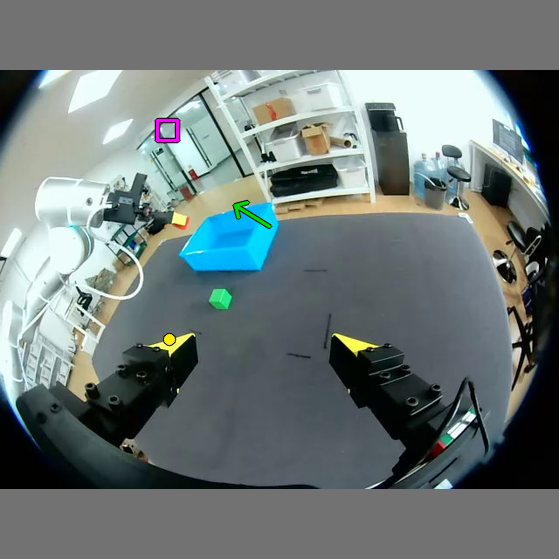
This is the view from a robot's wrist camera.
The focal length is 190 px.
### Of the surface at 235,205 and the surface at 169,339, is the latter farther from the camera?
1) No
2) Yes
1

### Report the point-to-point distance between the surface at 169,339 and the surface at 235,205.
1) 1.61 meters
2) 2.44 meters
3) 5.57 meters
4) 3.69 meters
2

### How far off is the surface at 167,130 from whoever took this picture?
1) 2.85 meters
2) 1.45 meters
1

